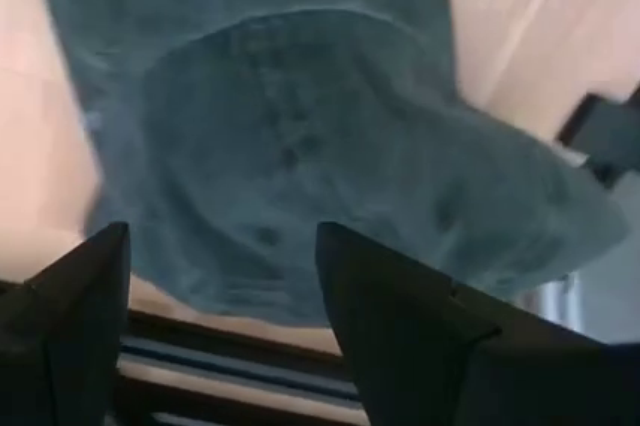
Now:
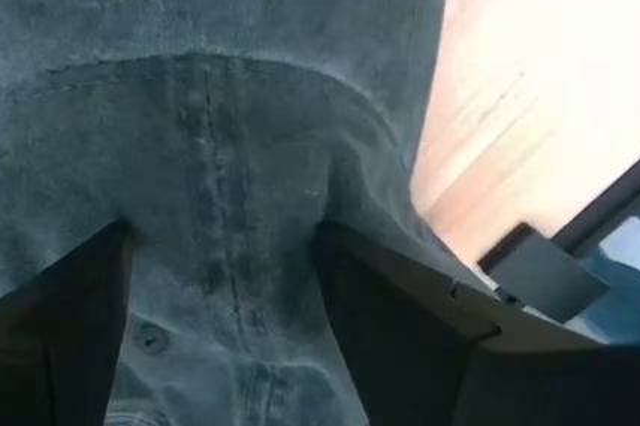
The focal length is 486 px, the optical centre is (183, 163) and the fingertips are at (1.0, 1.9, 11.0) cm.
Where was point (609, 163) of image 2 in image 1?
out of view
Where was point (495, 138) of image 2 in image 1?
[543, 1]
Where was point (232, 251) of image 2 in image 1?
[299, 135]
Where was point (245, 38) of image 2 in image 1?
[277, 1]
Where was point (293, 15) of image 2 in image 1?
out of view
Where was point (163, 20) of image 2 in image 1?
[221, 5]
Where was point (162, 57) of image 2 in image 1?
[226, 28]
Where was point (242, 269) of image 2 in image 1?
[308, 146]
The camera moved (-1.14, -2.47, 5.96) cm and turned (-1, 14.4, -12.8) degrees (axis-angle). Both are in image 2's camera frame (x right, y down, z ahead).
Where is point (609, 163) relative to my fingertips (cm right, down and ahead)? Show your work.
Match in image 1: out of view, so can't triangulate
Depth ≈ 18.7 cm
Right of the camera ≈ 16.6 cm
Down from the camera ≈ 0.0 cm
Offset = (right, down, depth) − fingertips = (16.6, 0.0, 18.7) − (1.0, 1.9, 11.0) = (15.6, -1.9, 7.7) cm
Would closing now pinch that exact spot? no
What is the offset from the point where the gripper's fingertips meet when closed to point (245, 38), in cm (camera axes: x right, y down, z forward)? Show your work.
Match in image 1: (277, 1)
Lens distortion: small
Corrected for the turn = (277, 1) rotated by (1, -14.4, 12.8) degrees = (189, 7)
Parallax in x = 189 − 245 = -56 px
Pixels from centre = 189 − 183 = 6 px
Depth = (focal length × move right − pixels from centre × move ahead) / parallax = (486 × (-1.14) − 6 × 5.96) / (-56) = (-554.04 − 35.76) / (-56) = -589.8 / (-56) = 10.5 cm
Right of the camera = (x − centre x) × depth / focal length = (245 − 183) × 10.5 / 486 = 1.3 cm
Down from the camera = (y − centre y) × depth / focal length = (38 − 163) × 10.5 / 486 = -2.7 cm
Offset = (right, down, depth) − fingertips = (1.3, -2.7, 10.5) − (1.0, 1.9, 11.0) = (0.3, -4.6, -0.5) cm
Would closing now pinch that exact spot? no
